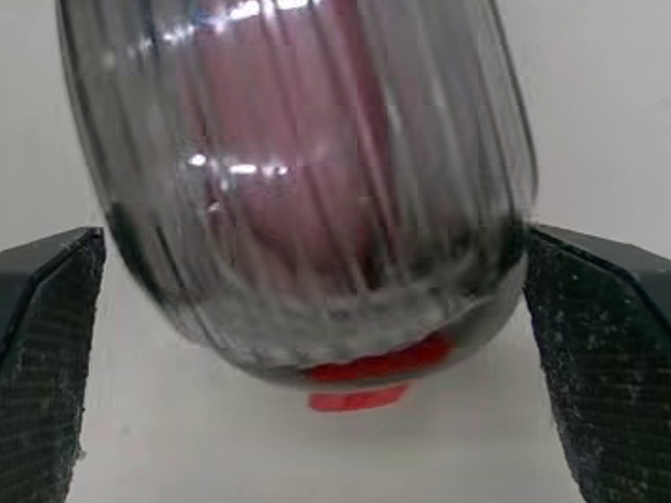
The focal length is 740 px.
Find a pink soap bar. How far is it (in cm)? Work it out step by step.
Pixel: (293, 101)
Edge pixels: (201, 112), (375, 76)
Size in the image = √((375 − 201)² + (112 − 76)²) = 178 px
True size ≈ 2.0 cm
Depth = focal length × true size / size in the image = 740 × 2.0 / 178 = 8.3 cm
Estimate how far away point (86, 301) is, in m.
0.093
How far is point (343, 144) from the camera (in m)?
0.084
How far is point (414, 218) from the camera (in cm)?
8.5
